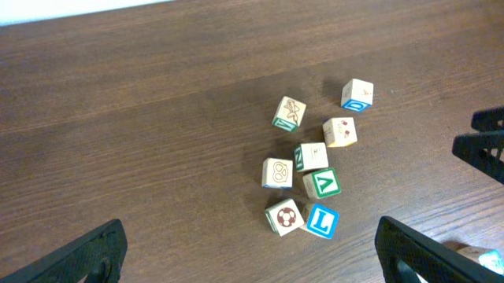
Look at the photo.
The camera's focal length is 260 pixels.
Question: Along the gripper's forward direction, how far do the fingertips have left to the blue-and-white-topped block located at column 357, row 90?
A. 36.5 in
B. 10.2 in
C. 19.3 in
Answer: B.

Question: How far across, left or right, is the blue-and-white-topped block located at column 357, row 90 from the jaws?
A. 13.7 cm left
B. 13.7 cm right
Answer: B.

